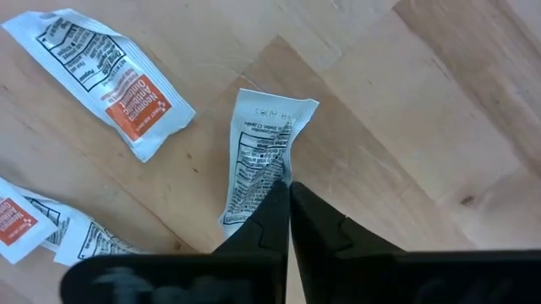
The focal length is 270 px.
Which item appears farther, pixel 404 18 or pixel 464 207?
pixel 464 207

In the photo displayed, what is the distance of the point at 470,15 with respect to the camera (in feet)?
0.253

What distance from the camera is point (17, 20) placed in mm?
77

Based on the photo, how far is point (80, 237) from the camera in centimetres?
10.2

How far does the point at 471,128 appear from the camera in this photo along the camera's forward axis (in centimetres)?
8.9

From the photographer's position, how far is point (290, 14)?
0.254ft

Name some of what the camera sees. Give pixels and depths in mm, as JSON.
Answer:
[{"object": "orange panel", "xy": [139, 107], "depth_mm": 81}]

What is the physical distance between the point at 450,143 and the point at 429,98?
18mm

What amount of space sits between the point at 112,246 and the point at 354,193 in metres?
0.091

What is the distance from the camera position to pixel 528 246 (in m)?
0.105

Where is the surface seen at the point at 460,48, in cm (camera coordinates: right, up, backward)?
(5.6, 3.0, -8.0)

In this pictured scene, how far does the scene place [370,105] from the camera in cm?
8.7

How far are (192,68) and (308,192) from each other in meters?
0.054

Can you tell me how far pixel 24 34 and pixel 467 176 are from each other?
147mm

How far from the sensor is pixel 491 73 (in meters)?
0.083

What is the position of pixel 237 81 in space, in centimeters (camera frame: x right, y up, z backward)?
(-0.9, 2.0, -8.0)

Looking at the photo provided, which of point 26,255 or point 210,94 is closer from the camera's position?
point 210,94
